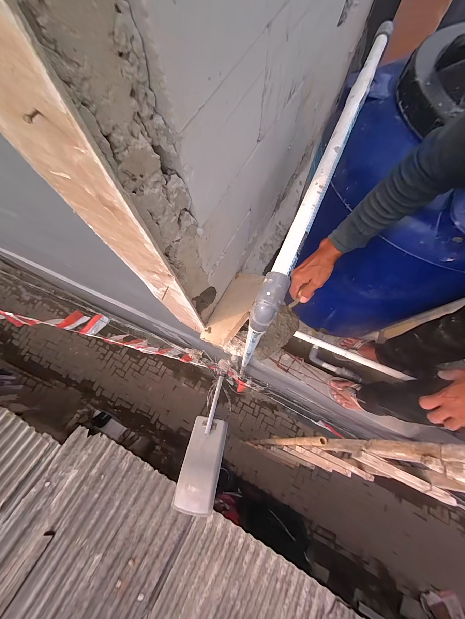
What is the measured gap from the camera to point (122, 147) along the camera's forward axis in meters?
0.256

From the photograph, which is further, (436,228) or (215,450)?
(215,450)

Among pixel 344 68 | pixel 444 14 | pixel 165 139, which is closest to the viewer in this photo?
pixel 165 139

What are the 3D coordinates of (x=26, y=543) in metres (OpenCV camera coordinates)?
(-1.237, 1.408, 1.351)

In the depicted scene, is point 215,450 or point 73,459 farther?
point 73,459

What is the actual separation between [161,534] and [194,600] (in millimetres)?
371

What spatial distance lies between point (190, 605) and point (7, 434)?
62.88 inches

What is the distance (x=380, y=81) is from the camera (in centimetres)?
50.4

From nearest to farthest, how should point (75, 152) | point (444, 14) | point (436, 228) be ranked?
point (75, 152) < point (436, 228) < point (444, 14)

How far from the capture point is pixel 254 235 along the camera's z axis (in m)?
0.944

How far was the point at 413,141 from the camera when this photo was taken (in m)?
0.439

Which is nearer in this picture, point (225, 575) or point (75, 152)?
point (75, 152)

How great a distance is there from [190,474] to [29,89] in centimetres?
95.3

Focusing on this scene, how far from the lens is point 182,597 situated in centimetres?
131.1

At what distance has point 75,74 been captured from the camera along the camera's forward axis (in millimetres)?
190

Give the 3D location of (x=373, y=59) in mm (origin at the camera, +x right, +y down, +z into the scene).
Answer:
(246, -437, 391)

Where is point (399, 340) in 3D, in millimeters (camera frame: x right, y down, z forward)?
(663, 124, 893)

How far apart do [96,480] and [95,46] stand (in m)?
2.022

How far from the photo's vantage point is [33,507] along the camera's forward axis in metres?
1.417

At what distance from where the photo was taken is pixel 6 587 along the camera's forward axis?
1.271 meters

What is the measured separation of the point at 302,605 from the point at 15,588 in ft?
5.346

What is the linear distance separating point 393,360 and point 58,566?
2.162 meters

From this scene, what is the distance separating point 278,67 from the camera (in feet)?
1.468
